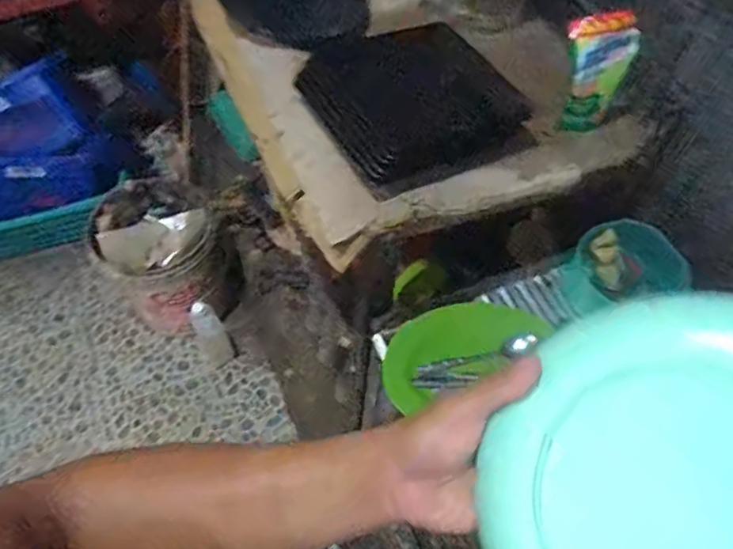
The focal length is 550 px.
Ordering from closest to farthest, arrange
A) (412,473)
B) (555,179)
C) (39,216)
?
1. (412,473)
2. (555,179)
3. (39,216)

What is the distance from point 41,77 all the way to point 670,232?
1554 mm

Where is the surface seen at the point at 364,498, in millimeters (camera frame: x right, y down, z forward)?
(-1, 147, 364)

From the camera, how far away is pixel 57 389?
151.8 cm

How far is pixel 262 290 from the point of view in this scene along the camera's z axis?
156.7 centimetres

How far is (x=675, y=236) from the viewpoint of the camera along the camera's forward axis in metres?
0.71

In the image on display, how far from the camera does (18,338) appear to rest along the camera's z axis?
1612 mm

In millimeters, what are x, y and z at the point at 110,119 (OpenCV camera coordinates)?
(-829, -504, 1792)

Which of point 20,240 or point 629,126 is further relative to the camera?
point 20,240

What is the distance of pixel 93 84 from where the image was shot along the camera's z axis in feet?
5.70

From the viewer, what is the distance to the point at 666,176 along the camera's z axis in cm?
71.1

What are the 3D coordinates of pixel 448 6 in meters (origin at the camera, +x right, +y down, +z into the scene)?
(0.125, -0.409, 0.844)

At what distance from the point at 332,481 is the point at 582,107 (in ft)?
1.80

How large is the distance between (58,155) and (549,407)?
1.69 metres

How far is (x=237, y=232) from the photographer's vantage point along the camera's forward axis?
1581 mm

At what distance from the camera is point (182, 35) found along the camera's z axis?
1.77 m

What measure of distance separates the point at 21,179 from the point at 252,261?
723mm

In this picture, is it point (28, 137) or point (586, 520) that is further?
point (28, 137)

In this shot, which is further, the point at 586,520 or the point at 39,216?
the point at 39,216

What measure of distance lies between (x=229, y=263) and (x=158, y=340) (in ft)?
1.06

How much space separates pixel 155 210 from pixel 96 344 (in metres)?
0.42

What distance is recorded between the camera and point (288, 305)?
155.3 centimetres

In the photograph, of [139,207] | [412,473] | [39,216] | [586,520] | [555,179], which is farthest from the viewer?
[39,216]
